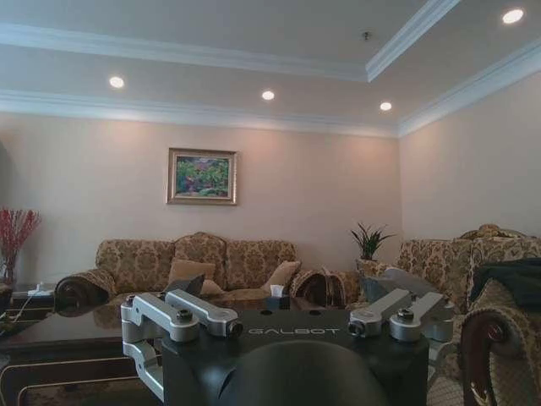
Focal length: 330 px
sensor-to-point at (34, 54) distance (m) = 2.8
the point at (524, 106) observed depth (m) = 2.8
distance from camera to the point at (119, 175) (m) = 3.6
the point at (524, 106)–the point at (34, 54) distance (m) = 4.2
